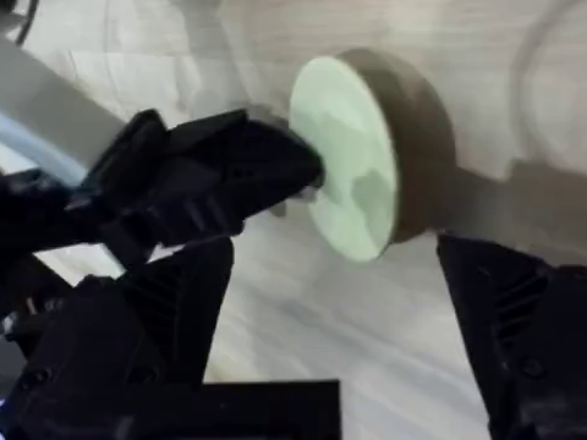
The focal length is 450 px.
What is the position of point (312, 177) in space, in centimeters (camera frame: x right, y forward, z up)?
(1.2, 27.2, 2.6)

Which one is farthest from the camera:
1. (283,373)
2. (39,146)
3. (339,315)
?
(283,373)

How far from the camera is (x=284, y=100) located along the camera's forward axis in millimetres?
298

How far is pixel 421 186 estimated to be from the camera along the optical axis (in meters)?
0.242

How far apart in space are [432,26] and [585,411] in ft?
0.583

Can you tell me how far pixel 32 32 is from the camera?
1.859 feet

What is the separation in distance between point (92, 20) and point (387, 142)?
37.2 centimetres

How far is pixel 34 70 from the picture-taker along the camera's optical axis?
0.278 meters

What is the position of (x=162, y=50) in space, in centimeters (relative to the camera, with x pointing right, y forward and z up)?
(-10.8, 38.1, 14.1)

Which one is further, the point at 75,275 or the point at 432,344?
the point at 75,275

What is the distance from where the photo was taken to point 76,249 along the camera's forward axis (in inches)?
29.65

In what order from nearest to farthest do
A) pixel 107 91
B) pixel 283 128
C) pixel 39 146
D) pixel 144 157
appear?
pixel 39 146, pixel 144 157, pixel 283 128, pixel 107 91

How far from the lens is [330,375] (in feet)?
1.198

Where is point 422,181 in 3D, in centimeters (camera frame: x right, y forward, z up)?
(7.1, 24.0, 2.1)

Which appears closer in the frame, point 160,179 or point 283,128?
point 160,179

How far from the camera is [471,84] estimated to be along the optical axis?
20.4 cm

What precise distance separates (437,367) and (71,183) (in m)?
0.247

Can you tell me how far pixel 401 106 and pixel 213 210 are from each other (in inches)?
4.62

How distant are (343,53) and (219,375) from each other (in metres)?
0.406

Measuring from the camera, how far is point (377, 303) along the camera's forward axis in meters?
0.297

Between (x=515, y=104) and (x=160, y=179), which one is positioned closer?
(x=515, y=104)

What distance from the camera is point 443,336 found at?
26.6cm

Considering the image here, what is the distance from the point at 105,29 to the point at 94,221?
0.860ft
